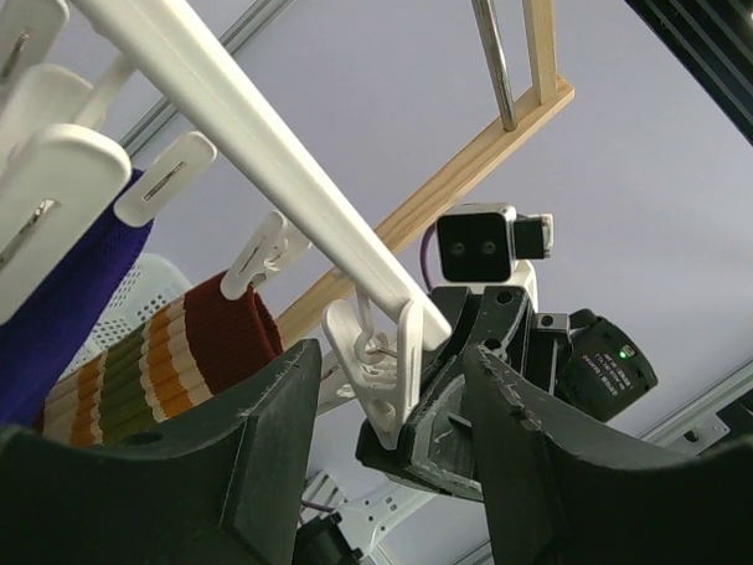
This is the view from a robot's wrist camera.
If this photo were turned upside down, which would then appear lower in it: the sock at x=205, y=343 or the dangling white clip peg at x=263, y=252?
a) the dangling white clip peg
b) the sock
a
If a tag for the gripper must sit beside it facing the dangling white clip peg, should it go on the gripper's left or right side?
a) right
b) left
b
